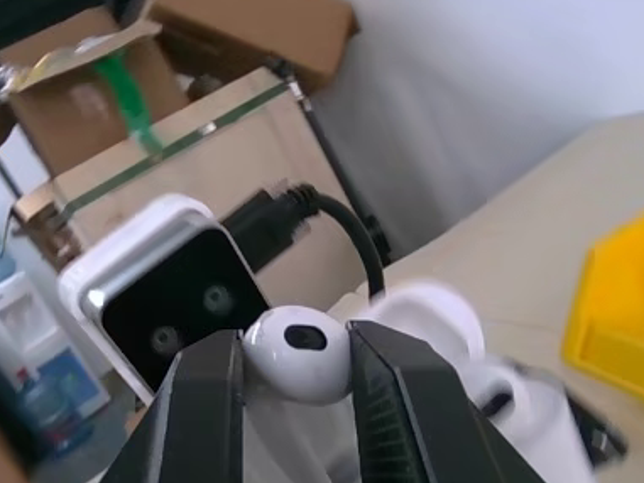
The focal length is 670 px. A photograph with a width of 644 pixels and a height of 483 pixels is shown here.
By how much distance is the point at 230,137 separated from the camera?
109.2 centimetres

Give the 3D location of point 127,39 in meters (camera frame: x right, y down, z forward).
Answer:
(-0.304, -0.315, 1.041)

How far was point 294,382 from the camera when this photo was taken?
0.10 m

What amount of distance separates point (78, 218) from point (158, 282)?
2.929 ft

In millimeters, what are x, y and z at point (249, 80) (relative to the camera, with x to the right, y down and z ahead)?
(-121, -263, 1111)

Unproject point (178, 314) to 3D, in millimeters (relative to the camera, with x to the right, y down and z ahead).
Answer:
(-37, 19, 168)

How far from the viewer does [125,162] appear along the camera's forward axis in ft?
3.37

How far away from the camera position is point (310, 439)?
10.8 centimetres

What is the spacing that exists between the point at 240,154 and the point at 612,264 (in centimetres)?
78.3

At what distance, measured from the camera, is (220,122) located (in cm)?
108.8

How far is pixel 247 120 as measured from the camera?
1104 millimetres

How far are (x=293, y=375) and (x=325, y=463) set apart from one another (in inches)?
0.89

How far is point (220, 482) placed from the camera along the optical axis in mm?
61

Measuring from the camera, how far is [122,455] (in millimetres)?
68

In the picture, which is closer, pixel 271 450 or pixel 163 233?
pixel 271 450

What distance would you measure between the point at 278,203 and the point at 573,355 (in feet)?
0.83

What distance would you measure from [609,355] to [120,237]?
29.0cm

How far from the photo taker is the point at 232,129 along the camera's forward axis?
43.08 inches
